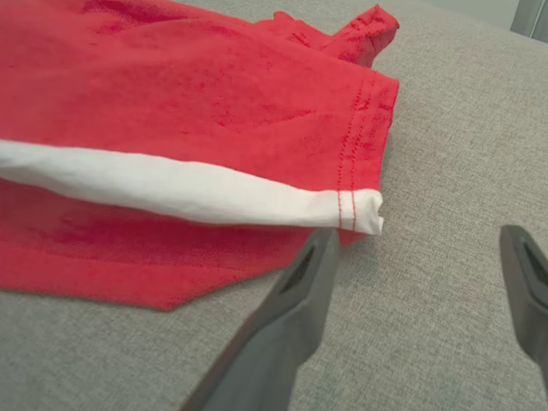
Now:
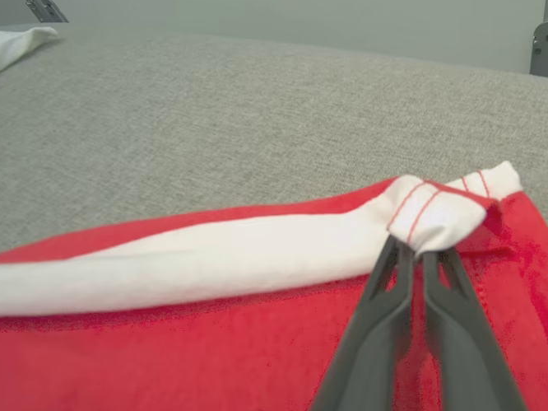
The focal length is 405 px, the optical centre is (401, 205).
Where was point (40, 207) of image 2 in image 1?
out of view
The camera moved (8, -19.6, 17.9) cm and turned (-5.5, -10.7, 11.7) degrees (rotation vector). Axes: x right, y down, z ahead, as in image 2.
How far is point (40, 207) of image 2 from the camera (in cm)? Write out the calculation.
Match in image 1: out of view, so can't triangulate
Depth by eye ≈ 16.6 cm
